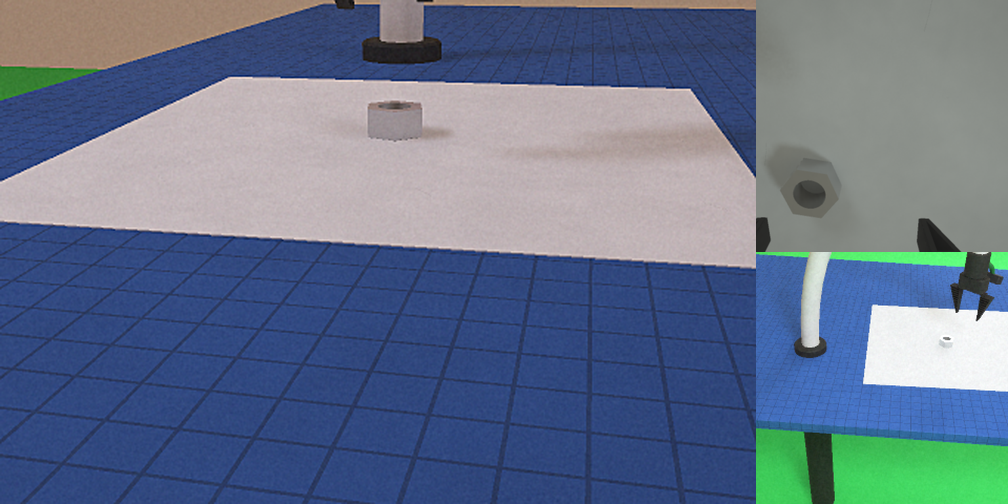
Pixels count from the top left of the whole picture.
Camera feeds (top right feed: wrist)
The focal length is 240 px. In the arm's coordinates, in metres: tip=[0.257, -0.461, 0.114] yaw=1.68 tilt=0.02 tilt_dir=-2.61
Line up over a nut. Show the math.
Nut: at (807, 199)
Spot straight below the gripper: (855, 144)
Gap right in the picture ≈ -0.039 m
Gap up in the picture ≈ -0.043 m
Picture right, in the arm's axes = (cos(yaw), sin(yaw)) = (cos(1.68), sin(1.68)) = (-0.109, 0.994)
Picture up, in the arm's axes = (-sin(yaw), cos(yaw)) = (-0.994, -0.109)
Move = gap right · picture right + gap up · picture up = -0.039 · (-0.109, 0.994) + (-0.043) · (-0.994, -0.109) = (0.047, -0.034) m
Goal = tip + move = (0.257, -0.461) + (0.047, -0.034) = (0.304, -0.495) m
Length of the move = √(0.047² + (-0.034)²) = 0.058 m
Lined up to begin with (within 0.02 m)? 0.058 ≥ 0.02, so no
